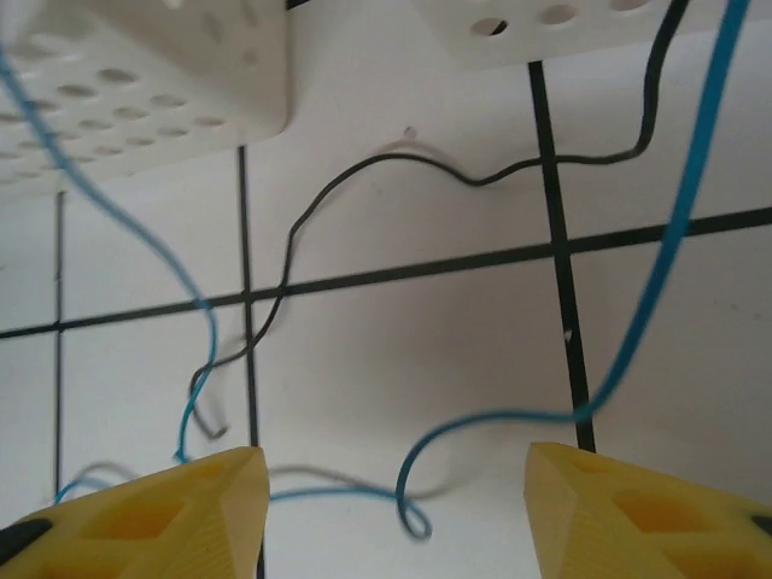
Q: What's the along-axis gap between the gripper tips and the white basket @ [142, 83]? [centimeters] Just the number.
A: 5.6
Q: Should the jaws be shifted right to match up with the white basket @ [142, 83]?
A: No.
